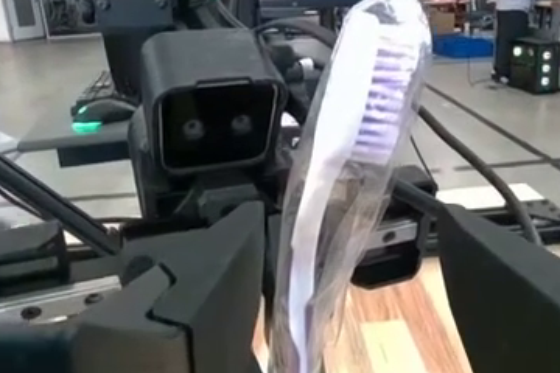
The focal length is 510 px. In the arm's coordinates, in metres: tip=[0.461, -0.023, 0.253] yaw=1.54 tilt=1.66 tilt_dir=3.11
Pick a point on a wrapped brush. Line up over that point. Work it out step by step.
Wrapped brush: pixel (360, 122)
Going straight down, the gripper lands at: (351, 222)
Error right in the image: about 0.003 m
Error up in the image: about -0.002 m
Image right, in the arm's axes = (cos(yaw), sin(yaw)) = (cos(1.54), sin(1.54)) = (0.031, 1.000)
Image up, in the arm's axes = (-sin(yaw), cos(yaw)) = (-1.000, 0.031)
Move = error right * image right + error up * image up = 0.003 * (0.031, 1.000) + (-0.002) * (-1.000, 0.031) = (0.002, 0.003) m
Goal = tip + move = (0.461, -0.023) + (0.002, 0.003) = (0.463, -0.020) m
Distance to move = sqrt(0.002^2 + 0.003^2) = 0.004 m
Already lined up (within 0.02 m)? 0.004 < 0.02, so yes
